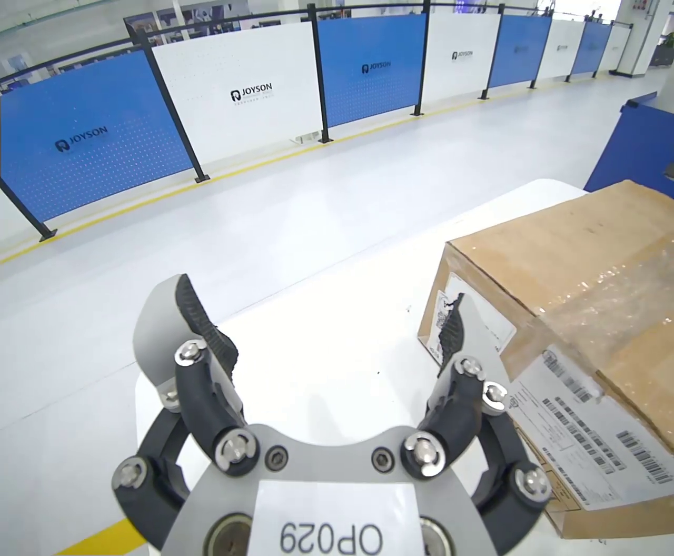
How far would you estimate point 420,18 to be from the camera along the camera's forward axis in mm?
2499

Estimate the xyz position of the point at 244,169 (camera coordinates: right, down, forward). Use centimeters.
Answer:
(-84.0, -115.8, 252.0)

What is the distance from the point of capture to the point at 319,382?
1.065 feet

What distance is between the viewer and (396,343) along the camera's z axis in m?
0.354

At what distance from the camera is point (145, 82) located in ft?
6.040

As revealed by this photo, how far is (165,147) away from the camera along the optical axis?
2160 mm

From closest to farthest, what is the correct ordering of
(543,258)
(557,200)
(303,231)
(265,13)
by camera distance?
(543,258) → (557,200) → (303,231) → (265,13)

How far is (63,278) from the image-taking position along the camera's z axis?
5.129 feet

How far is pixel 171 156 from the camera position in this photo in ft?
7.294

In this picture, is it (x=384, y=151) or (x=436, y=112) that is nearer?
(x=384, y=151)

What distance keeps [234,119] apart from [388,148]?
1.517 metres

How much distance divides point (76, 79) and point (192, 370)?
110.22 inches

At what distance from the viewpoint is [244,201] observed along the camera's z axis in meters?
2.034

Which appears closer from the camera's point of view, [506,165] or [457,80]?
[506,165]

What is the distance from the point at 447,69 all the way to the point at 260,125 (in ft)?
8.297

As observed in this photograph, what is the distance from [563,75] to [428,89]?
3.584 meters

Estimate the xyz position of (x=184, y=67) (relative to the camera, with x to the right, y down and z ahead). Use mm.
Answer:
(-1150, -1746, 1909)

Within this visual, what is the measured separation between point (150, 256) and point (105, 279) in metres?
0.289

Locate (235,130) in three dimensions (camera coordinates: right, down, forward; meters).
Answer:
(-0.876, -1.464, 2.361)

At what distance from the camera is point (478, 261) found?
212mm

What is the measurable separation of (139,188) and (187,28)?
4.516ft

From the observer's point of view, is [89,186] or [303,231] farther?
[89,186]

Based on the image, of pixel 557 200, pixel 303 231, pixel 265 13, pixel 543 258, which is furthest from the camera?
pixel 265 13
